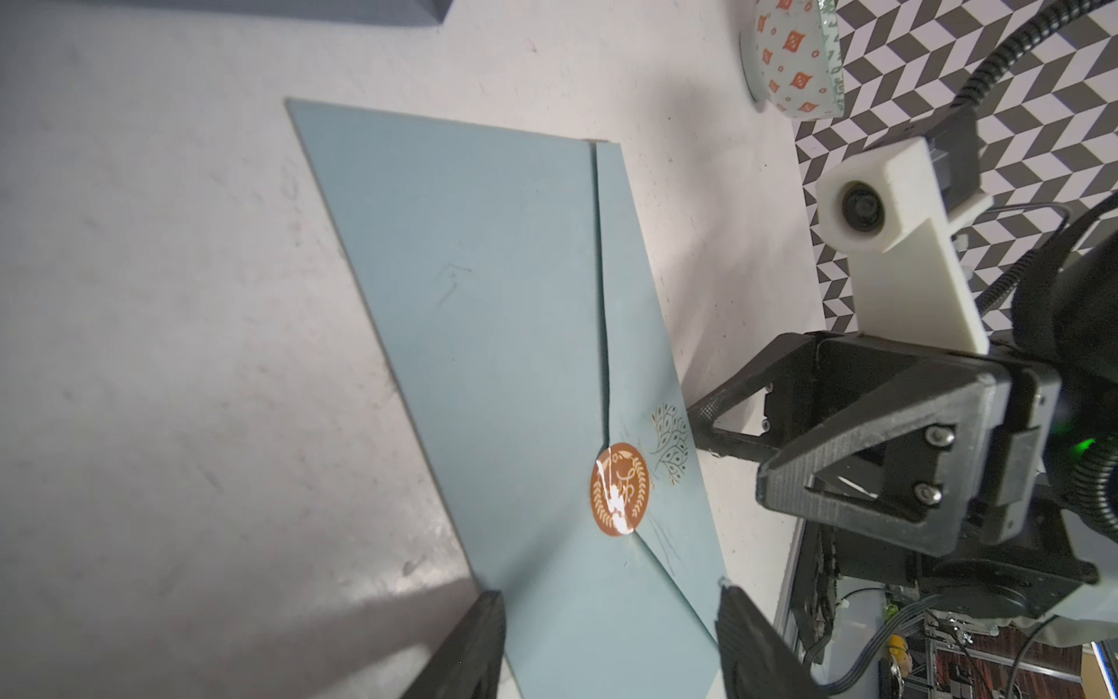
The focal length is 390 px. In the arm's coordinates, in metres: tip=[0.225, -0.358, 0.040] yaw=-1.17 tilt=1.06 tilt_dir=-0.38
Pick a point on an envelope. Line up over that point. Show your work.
Envelope: at (487, 224)
Spot straight below the gripper: (526, 578)
Offset right in the image: about -0.024 m
Offset up in the image: about 0.089 m
Image right, in the arm's axes = (cos(yaw), sin(yaw)) = (cos(-1.17), sin(-1.17)) = (0.390, -0.921)
Image up, in the arm's axes = (-sin(yaw), cos(yaw)) = (0.921, 0.390)
Move = offset right * image right + offset up * image up = -0.024 * (0.390, -0.921) + 0.089 * (0.921, 0.390) = (0.073, 0.057) m
Goal = tip + move = (0.225, -0.358) + (0.073, 0.057) = (0.298, -0.301) m
Length of the move = sqrt(0.073^2 + 0.057^2) = 0.093 m
Lined up before the move (within 0.02 m)? 0.093 >= 0.02, so no
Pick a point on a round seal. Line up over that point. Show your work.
Round seal: at (619, 479)
Spot straight below the gripper: (526, 578)
Offset right in the image: about 0.040 m
Offset up in the image: about 0.024 m
Image right, in the arm's axes = (cos(yaw), sin(yaw)) = (cos(-1.17), sin(-1.17)) = (0.390, -0.921)
Image up, in the arm's axes = (-sin(yaw), cos(yaw)) = (0.921, 0.390)
Move = offset right * image right + offset up * image up = 0.040 * (0.390, -0.921) + 0.024 * (0.921, 0.390) = (0.038, -0.027) m
Goal = tip + move = (0.225, -0.358) + (0.038, -0.027) = (0.263, -0.385) m
Length of the move = sqrt(0.038^2 + (-0.027)^2) = 0.047 m
Lined up before the move (within 0.02 m)? 0.047 >= 0.02, so no
